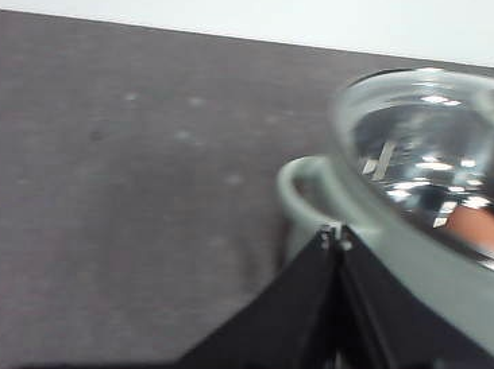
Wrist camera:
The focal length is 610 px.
is the steamer too far away for the fingertips if they can only reach 11 cm? Write 1 for yes and 0 for no.

1

Relative to the steamer at pixel (460,283), how far left/right, up/down and forward/back is the brown egg at pixel (479,228), using the camera's directions? Report lengths in cm. No need to be exact.

3 to the right, 1 up, 11 forward

